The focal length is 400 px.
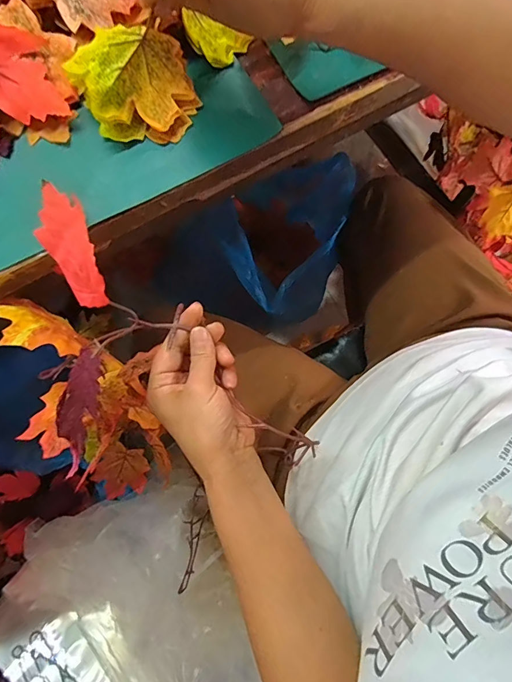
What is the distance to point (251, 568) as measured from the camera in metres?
0.30

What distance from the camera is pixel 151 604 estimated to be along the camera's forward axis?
68.2cm

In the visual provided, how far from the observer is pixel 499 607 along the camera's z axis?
0.20m

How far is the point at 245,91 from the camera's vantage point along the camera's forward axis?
0.34 meters

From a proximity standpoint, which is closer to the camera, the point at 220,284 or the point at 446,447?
the point at 446,447

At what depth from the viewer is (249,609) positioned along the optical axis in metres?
0.30

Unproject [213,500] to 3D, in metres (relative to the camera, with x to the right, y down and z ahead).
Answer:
(-0.032, 0.120, 0.301)

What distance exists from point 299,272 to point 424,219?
207 millimetres

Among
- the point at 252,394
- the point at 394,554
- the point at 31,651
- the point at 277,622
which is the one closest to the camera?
the point at 394,554

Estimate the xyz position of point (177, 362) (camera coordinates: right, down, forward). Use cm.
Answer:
(-6.4, 1.8, 33.0)

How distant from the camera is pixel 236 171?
1.176 ft

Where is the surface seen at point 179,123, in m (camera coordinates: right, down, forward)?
(-0.066, -0.187, 0.346)

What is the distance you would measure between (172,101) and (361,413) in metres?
0.33

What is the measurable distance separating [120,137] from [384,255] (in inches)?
15.75

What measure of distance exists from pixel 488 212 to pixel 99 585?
88.9 centimetres

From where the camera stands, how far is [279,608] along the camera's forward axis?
0.30 m

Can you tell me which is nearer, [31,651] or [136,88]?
[136,88]

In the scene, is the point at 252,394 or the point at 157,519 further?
the point at 157,519

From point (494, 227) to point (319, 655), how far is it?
64.2 cm

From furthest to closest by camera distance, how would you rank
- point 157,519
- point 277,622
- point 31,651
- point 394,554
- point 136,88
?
1. point 31,651
2. point 157,519
3. point 136,88
4. point 277,622
5. point 394,554

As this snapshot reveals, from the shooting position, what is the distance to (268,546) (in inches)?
11.99

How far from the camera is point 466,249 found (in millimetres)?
542

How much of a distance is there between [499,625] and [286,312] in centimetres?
56.1
